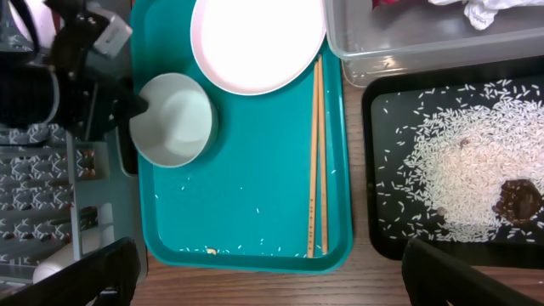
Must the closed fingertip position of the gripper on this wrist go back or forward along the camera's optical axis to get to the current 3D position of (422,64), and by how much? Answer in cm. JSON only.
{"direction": "forward", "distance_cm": 16.2}

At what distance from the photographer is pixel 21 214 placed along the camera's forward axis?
493 millimetres

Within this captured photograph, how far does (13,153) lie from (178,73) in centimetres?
39.0

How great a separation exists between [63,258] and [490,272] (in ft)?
1.644

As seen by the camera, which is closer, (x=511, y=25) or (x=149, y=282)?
(x=511, y=25)

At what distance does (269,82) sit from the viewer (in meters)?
0.353

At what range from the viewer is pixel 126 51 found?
418mm

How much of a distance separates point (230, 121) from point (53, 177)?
34.2 cm

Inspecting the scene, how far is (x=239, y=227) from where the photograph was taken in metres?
0.372

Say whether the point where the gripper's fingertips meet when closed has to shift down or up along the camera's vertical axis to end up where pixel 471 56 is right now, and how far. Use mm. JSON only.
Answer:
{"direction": "up", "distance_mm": 117}

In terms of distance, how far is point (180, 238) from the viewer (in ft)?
1.327

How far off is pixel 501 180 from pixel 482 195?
22mm

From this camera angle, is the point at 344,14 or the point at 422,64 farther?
the point at 344,14

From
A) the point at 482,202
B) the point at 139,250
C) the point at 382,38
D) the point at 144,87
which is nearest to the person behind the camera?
the point at 482,202

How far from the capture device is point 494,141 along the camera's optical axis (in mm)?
278

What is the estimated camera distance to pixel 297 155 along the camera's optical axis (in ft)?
1.135

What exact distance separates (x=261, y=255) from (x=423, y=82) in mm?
283

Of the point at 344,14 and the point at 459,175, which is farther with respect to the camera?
the point at 344,14

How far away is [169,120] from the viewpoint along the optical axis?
405 mm

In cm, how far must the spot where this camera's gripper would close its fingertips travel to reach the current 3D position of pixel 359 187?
25.3

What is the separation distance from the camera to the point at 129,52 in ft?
1.387

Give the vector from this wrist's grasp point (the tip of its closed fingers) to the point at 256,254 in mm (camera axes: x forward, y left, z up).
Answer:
(270, 17, -101)

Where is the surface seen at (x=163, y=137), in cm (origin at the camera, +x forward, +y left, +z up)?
(40.2, 15.5, 2.1)

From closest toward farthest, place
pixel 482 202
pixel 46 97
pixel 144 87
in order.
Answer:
1. pixel 46 97
2. pixel 482 202
3. pixel 144 87

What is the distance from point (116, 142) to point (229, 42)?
21.5cm

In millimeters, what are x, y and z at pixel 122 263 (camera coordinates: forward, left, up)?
(85, 46, -35)

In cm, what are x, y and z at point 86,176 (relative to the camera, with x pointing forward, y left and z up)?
(35.6, 23.9, -3.2)
